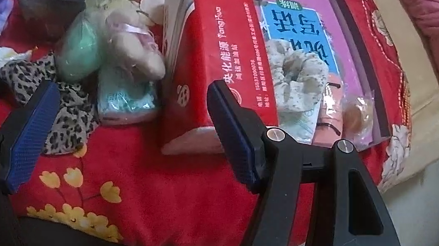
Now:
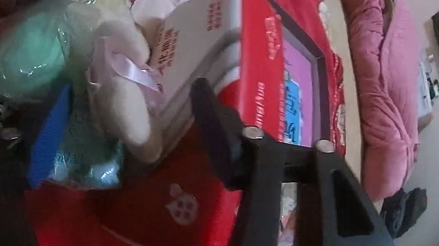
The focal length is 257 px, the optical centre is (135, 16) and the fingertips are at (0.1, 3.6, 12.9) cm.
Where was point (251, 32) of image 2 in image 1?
out of view
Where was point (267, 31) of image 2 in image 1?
out of view
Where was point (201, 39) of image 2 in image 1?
[176, 1]
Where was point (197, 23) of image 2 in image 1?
out of view
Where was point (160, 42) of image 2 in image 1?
[164, 17]
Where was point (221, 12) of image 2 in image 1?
out of view
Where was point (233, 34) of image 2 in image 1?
out of view
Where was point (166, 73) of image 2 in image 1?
[167, 32]
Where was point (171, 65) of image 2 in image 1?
[168, 26]
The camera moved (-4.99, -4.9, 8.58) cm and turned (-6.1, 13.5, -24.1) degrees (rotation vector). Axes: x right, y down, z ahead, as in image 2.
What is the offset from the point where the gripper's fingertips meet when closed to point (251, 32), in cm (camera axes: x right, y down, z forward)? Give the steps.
In image 1: out of view, so can't triangulate
Estimated depth ≈ 14.4 cm
Right of the camera ≈ 7.0 cm
Down from the camera ≈ 0.9 cm
Offset = (right, down, depth) - fingertips = (7.0, 0.9, 14.4) - (0.1, 3.6, 12.9) = (6.9, -2.7, 1.5) cm
Between the fingers? no
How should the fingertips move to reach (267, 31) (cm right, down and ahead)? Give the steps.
In image 1: out of view, so can't triangulate
Estimated depth ≈ 15.8 cm
Right of the camera ≈ 9.0 cm
Down from the camera ≈ 1.0 cm
Offset = (right, down, depth) - fingertips = (9.0, 1.0, 15.8) - (0.1, 3.6, 12.9) = (8.9, -2.6, 2.9) cm
Between the fingers? no
